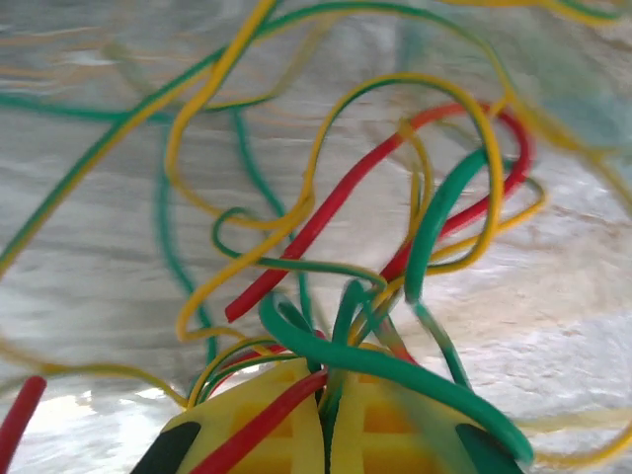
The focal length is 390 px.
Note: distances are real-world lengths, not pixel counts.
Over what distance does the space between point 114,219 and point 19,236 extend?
0.021m

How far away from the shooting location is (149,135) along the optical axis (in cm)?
10.2

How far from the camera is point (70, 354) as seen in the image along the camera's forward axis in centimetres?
10.2

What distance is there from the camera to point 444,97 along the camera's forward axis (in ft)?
0.434

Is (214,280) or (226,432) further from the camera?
(214,280)

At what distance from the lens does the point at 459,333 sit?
149mm

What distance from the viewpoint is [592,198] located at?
0.546ft

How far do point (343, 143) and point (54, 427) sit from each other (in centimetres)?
11.4

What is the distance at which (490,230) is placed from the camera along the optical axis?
147 mm

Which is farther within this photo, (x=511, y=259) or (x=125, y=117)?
(x=511, y=259)

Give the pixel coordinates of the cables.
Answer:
[318,219]

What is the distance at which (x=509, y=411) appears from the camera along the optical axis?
166 millimetres

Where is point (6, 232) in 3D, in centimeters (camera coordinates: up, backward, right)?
(0.1, -9.3, -7.6)

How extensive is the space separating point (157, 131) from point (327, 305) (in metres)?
0.072

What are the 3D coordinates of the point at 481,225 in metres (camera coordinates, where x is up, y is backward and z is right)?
(0.005, -0.147, 0.061)

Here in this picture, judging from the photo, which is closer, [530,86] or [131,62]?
[131,62]

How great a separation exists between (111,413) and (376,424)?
0.266ft

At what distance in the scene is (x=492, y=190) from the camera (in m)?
0.143
